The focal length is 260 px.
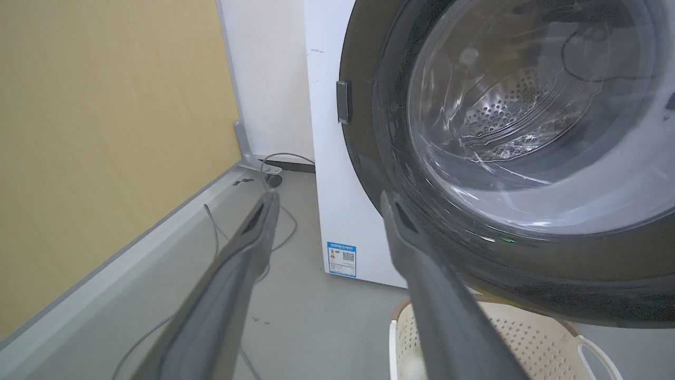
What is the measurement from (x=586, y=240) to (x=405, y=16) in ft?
1.354

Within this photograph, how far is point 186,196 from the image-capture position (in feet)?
2.938

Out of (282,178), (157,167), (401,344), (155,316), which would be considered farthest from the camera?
(282,178)

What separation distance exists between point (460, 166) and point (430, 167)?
2.16 inches

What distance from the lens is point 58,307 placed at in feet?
1.880

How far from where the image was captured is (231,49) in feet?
3.165

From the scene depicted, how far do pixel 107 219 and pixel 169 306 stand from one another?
282 millimetres

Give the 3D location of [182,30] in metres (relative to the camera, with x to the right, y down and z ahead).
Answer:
(-0.464, -0.470, 0.770)

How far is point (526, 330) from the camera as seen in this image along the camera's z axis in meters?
0.437

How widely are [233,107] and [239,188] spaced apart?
33.5 centimetres

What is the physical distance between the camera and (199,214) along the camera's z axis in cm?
95.9

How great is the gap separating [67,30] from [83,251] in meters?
0.508

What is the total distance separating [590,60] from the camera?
0.322 meters

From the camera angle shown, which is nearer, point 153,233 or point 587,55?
point 587,55

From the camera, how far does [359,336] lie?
55.1cm

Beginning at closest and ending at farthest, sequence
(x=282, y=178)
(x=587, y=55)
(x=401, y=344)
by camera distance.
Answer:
(x=587, y=55) < (x=401, y=344) < (x=282, y=178)

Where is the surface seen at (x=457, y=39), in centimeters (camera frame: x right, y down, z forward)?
(17.2, -20.0, 35.2)

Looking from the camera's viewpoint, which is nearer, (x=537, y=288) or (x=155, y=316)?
(x=537, y=288)

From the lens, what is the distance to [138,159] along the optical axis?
716 millimetres

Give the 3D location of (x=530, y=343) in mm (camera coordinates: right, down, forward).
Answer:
(349, 284, 437)

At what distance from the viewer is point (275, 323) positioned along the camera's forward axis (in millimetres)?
590

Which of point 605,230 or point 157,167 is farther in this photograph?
point 157,167

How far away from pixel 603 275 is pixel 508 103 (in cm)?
27.9
